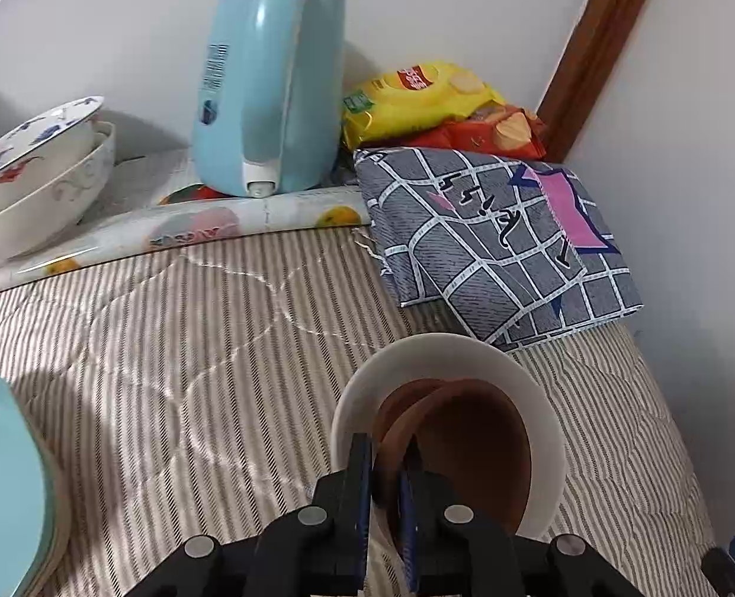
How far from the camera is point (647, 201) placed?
14.99 inches

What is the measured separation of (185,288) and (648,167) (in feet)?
1.836

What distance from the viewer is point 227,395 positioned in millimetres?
207

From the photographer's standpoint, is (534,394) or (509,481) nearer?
(509,481)

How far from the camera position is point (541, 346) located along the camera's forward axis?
281mm

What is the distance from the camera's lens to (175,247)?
10.77 inches

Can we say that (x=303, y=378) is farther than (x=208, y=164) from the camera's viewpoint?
No

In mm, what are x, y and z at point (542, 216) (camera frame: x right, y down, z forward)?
(163, -82, 311)

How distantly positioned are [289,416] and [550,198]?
0.997 feet

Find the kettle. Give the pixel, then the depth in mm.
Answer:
(269, 89), 198 mm

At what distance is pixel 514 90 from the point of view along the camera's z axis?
0.462m

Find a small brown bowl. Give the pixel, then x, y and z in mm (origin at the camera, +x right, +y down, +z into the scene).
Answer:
(465, 456), at (35, 56, 119)

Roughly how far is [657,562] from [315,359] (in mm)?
328

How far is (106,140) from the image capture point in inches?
9.53

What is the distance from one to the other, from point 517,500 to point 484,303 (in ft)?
0.440

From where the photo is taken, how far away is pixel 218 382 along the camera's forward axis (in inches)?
8.28

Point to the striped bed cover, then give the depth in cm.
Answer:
(180,355), 21.7 cm

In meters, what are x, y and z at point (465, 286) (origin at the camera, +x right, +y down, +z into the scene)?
(0.063, -0.008, 0.228)

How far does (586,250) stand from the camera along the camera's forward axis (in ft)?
1.051

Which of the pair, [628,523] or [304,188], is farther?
[304,188]

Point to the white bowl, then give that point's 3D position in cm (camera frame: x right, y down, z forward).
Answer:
[542,408], at (9.6, 5.8, 17.6)
